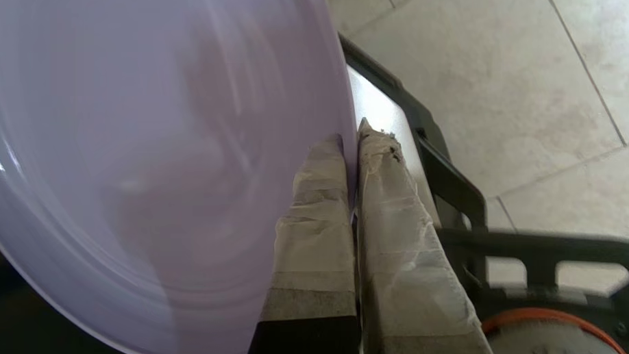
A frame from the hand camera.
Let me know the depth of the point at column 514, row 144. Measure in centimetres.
Depth: 64.7 centimetres.
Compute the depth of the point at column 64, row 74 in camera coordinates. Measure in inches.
It's roughly 7.4 inches from the lens.
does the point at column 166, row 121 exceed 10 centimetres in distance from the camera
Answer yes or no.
yes
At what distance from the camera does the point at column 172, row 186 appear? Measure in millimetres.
The depth is 197 millimetres.
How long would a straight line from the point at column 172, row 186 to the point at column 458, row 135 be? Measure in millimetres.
Roughly 560 millimetres.
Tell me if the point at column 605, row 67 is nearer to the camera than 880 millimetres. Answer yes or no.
yes
